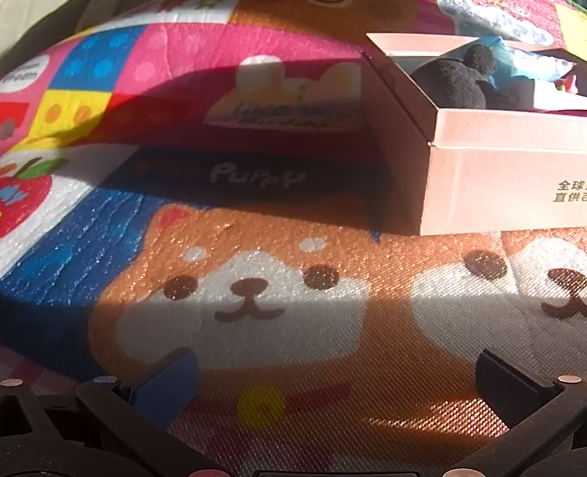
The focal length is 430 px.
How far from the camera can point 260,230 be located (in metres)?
0.224

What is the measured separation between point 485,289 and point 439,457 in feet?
0.279

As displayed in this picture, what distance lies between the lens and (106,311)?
7.10 inches

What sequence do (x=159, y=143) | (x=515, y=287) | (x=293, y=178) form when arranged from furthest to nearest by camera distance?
1. (x=159, y=143)
2. (x=293, y=178)
3. (x=515, y=287)

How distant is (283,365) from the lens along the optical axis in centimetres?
15.5

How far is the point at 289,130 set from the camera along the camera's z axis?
0.323m

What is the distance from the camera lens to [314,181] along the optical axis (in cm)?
26.2

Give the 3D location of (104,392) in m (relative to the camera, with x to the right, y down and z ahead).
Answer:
(-0.043, 0.034, 0.087)

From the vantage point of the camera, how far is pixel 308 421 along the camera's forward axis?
0.446 feet

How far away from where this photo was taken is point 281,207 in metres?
0.241

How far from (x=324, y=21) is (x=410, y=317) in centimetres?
34.5

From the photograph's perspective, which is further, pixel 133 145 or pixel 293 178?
pixel 133 145

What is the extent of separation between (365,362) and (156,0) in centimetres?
52.8

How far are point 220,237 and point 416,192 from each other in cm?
10.2

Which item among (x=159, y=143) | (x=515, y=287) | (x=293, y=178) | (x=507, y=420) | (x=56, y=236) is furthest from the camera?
(x=159, y=143)

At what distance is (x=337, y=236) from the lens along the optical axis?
8.53 inches

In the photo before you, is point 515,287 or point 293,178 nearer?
point 515,287

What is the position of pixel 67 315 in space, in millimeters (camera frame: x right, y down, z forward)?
(-104, 34, 177)

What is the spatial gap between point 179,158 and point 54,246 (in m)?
0.114

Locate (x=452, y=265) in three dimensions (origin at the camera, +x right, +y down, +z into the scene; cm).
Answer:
(7.4, 1.3, 19.3)

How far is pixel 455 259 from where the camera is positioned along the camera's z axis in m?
0.196

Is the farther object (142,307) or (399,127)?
(399,127)

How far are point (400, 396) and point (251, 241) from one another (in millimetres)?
110
